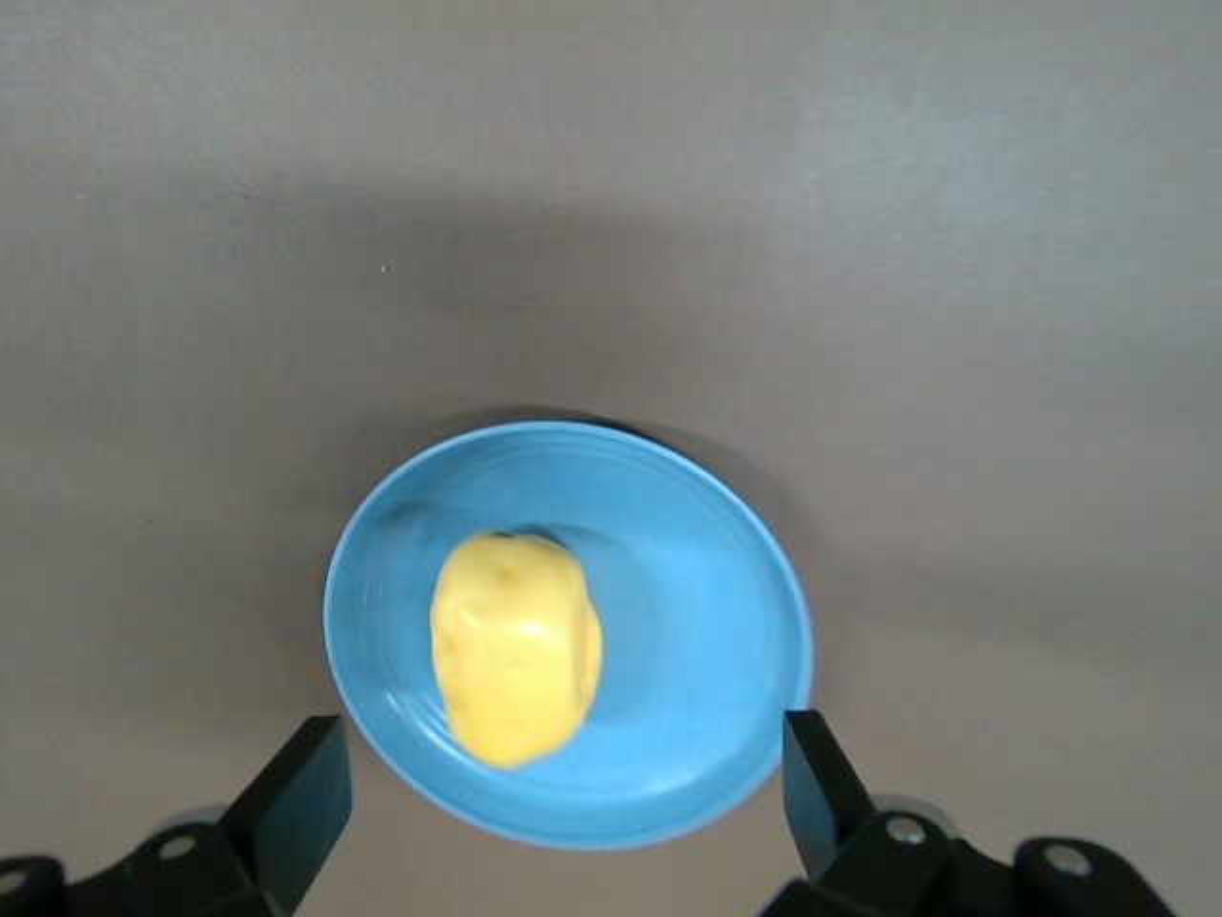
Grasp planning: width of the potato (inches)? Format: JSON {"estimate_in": 3}
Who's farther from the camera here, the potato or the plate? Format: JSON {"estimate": "plate"}
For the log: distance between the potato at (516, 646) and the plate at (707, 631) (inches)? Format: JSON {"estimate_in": 3}
